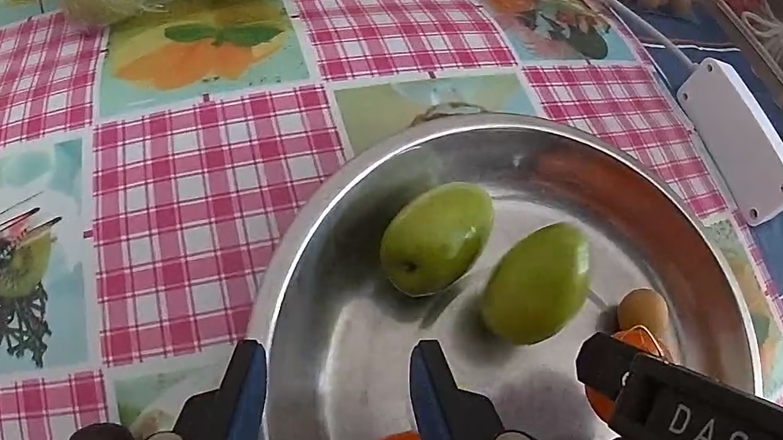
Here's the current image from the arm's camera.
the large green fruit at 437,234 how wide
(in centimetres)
About 3.5 centimetres, judging by the image.
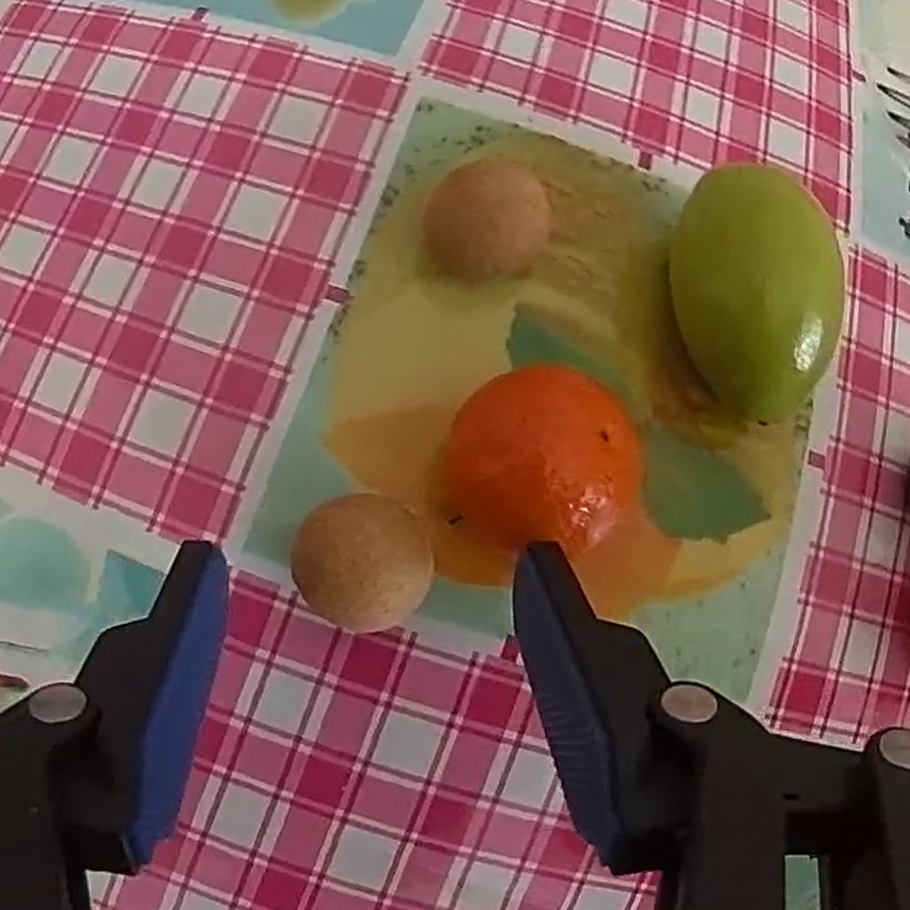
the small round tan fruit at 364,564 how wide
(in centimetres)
About 2.5 centimetres, judging by the image.
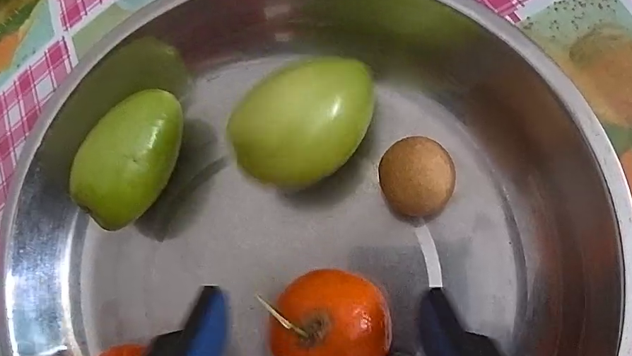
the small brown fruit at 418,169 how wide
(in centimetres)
About 2.4 centimetres, judging by the image.
